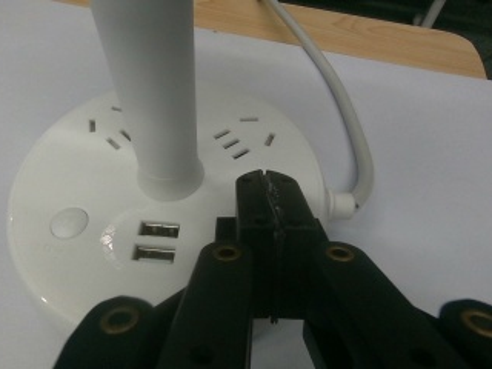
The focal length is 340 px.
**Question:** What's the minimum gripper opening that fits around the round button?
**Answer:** It's about 13 mm across.

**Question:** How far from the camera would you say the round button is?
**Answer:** The camera is 115 mm from the round button.

